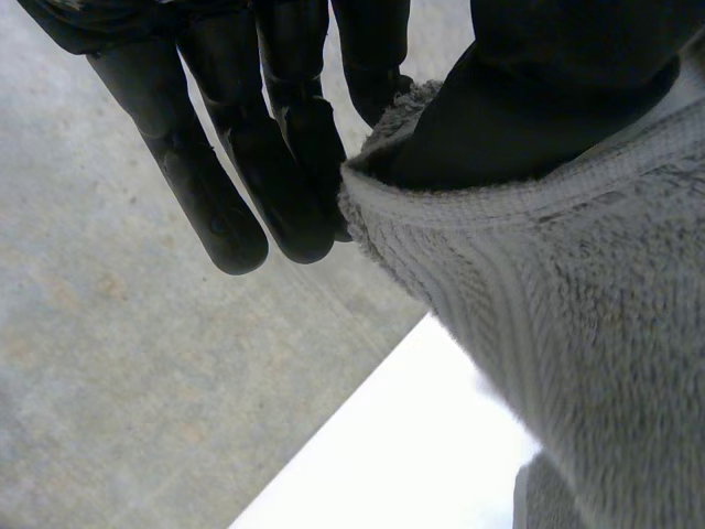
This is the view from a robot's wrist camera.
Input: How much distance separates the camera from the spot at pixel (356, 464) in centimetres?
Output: 57.3 cm
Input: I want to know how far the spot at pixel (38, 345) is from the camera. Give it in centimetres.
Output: 63.6 cm
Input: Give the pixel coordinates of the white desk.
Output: (397, 442)
